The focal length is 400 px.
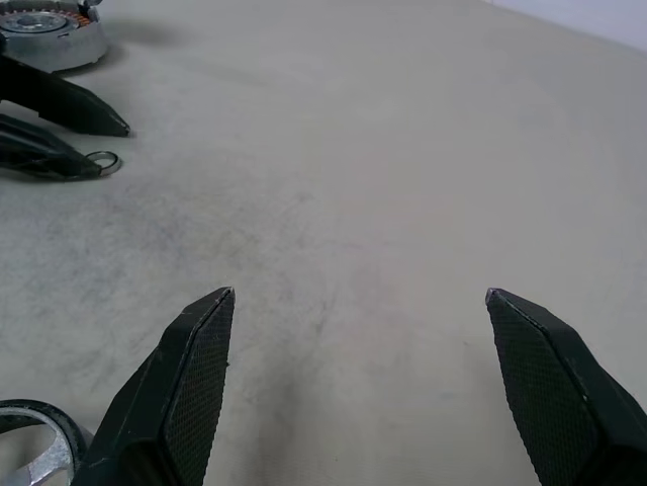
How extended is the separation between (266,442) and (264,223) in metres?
0.098

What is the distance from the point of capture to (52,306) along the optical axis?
0.140 metres

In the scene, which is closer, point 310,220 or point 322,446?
point 322,446

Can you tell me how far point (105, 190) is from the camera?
19.1cm

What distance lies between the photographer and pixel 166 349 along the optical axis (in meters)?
0.073

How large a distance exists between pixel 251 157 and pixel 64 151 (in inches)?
3.59

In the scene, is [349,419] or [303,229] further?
[303,229]

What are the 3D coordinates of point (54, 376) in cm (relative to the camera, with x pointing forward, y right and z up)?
(12.2, -8.1, -4.1)

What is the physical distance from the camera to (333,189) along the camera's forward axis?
0.210 metres

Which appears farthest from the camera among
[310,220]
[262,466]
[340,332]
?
[310,220]

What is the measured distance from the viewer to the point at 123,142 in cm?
22.4

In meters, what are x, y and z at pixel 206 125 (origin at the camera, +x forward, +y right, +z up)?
(0.247, -0.069, 0.073)

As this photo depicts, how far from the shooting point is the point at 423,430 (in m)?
0.119

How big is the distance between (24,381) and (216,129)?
0.560 ft

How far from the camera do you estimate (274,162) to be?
224 mm

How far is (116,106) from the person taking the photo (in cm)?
25.4

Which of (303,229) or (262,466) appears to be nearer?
(262,466)

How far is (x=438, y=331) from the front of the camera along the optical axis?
14.9cm

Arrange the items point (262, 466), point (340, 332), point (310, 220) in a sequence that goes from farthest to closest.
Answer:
point (310, 220)
point (340, 332)
point (262, 466)

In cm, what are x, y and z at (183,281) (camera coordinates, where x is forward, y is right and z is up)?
(15.5, -5.2, -1.6)
